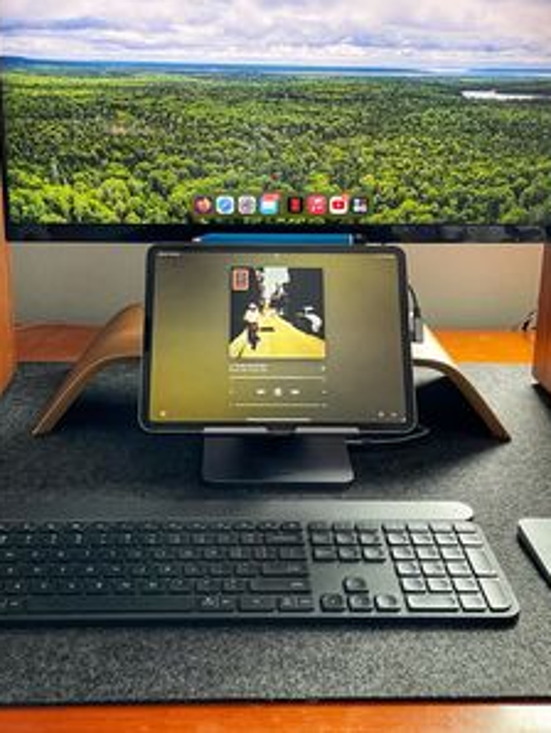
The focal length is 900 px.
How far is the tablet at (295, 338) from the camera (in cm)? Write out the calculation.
Edge pixels: (143, 338), (410, 338)
Real size ≈ 28.3 cm
Size in the image = 410 − 143 = 267 px
Depth = focal length × real size / size in the image = 900 × 28.3 / 267 = 95.4 cm
